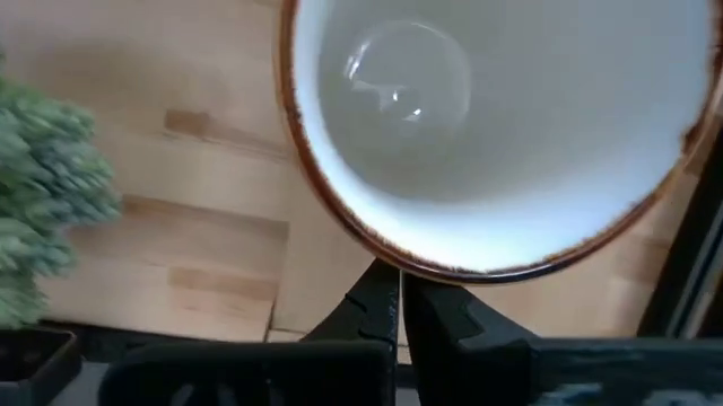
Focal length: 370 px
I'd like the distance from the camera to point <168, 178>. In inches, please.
8.9 inches

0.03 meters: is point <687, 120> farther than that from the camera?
yep

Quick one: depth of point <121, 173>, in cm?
22.3 centimeters

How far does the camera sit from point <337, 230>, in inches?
8.0 inches

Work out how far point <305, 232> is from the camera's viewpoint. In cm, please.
20.0 centimeters

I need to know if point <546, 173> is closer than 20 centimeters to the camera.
yep

